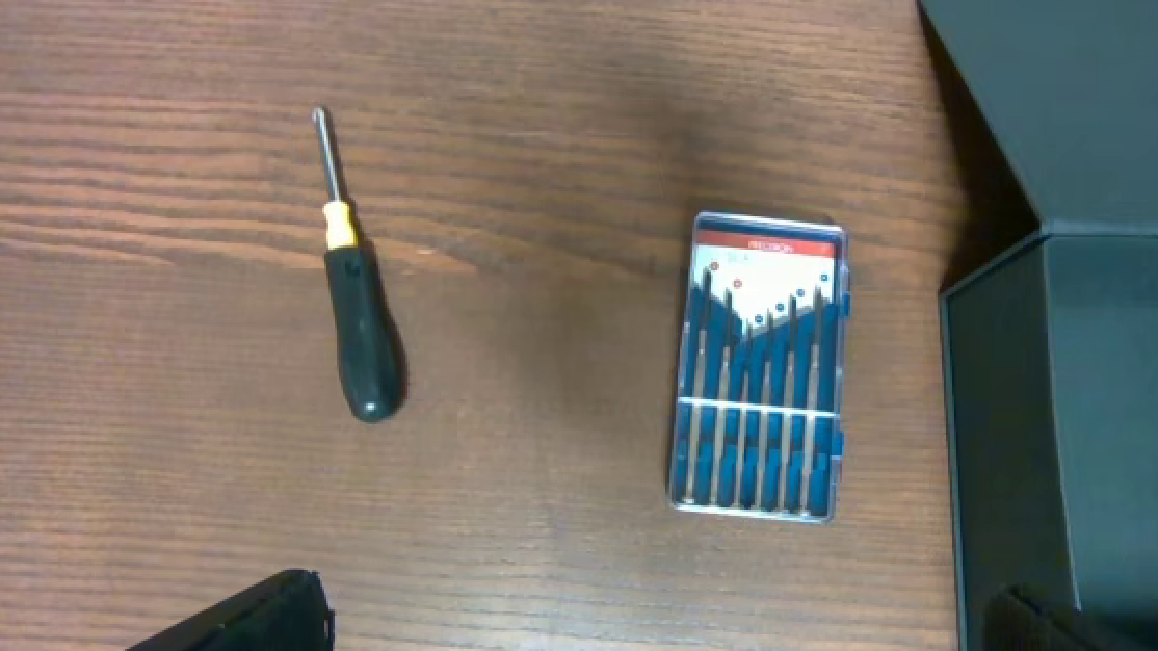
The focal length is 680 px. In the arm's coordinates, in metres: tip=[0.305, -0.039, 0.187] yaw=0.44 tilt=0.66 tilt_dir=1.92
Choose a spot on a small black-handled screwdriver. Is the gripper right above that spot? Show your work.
Small black-handled screwdriver: at (350, 281)
Going straight down, the gripper lands at: (626, 545)
Offset right in the image ≈ -0.120 m
Offset up in the image ≈ 0.107 m
Image right, in the arm's axes = (cos(yaw), sin(yaw)) = (cos(0.44), sin(0.44)) = (0.905, 0.426)
Image up, in the arm's axes = (-sin(yaw), cos(yaw)) = (-0.426, 0.905)
Move = offset right × image right + offset up × image up = -0.120 × (0.905, 0.426) + 0.107 × (-0.426, 0.905) = (-0.154, 0.046) m
New position = tip + move = (0.305, -0.039) + (-0.154, 0.046) = (0.151, 0.007) m
Distance to move = √((-0.154)² + 0.046²) = 0.161 m
Lined up (within 0.02 m)? 0.161 ≥ 0.02, so no
